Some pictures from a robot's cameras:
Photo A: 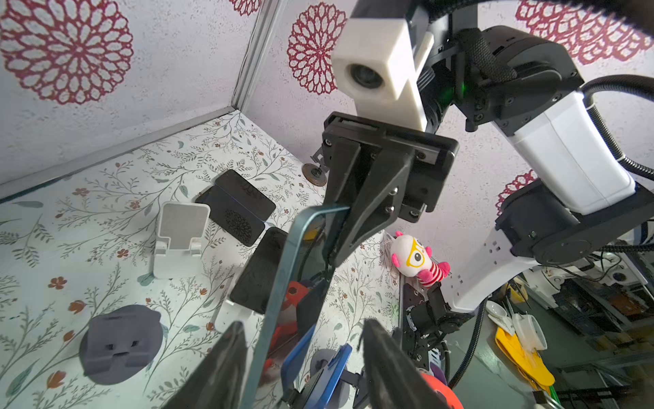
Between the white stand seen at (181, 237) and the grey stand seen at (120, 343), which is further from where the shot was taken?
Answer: The white stand.
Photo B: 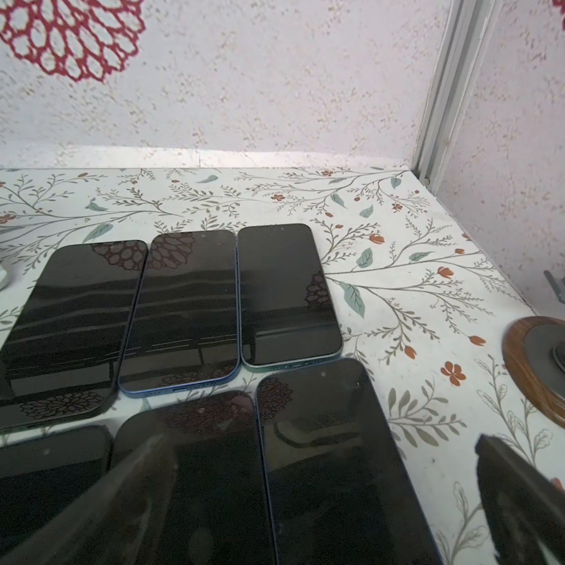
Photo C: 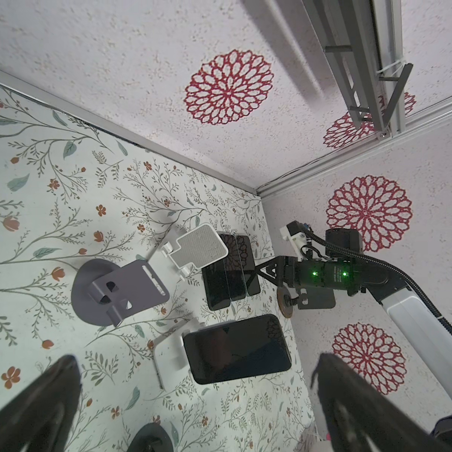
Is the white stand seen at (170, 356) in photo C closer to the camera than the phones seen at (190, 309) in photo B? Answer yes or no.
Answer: No.
